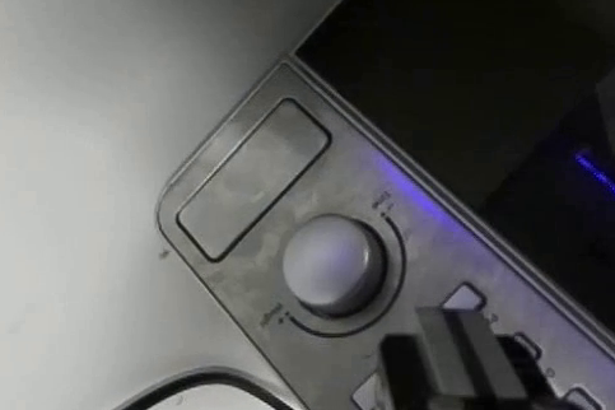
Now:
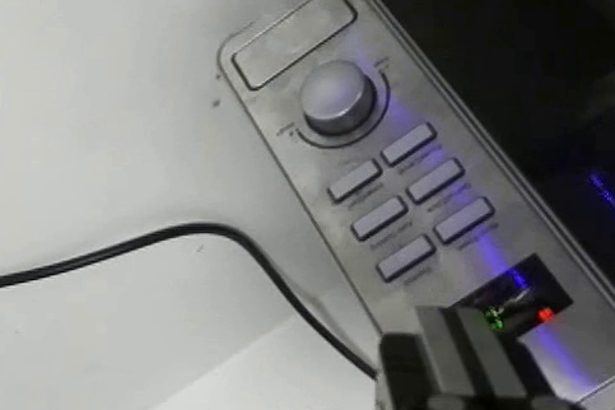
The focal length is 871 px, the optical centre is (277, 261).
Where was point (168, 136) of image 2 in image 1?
[113, 308]
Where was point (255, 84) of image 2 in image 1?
[214, 253]
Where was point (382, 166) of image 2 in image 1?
hidden
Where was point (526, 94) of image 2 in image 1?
[599, 224]
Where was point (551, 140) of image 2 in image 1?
out of view
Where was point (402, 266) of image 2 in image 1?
out of view
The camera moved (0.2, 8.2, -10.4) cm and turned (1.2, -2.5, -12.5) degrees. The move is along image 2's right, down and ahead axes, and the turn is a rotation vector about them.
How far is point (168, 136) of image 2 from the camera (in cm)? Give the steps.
In image 1: (113, 308)
Lens distortion: small
Without the rotation = (113, 308) rotated by (-1.2, 2.5, 12.5) degrees = (143, 293)
Shift in y = 293 − 136 = 157 px
Pixels from centre = 293 − 261 = 32 px
Depth = (focal length × move down − pixels from centre × move ahead) ÷ shift = (871 × 8.2 − 32 × (-10.4)) ÷ 157 = (7142.2 − (-332.8)) ÷ 157 = 7475 ÷ 157 = 47.6 cm
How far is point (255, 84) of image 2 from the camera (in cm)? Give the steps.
In image 1: (214, 253)
Lens distortion: small
Without the rotation = (214, 253) rotated by (-1.2, 2.5, 12.5) degrees = (253, 262)
Shift in y = 262 − 84 = 178 px
Pixels from centre = 262 − 261 = 1 px
Depth = (focal length × move down − pixels from centre × move ahead) ÷ shift = (871 × 8.2 − 1 × (-10.4)) ÷ 178 = (7142.2 − (-10.4)) ÷ 178 = 7152.6 ÷ 178 = 40.2 cm
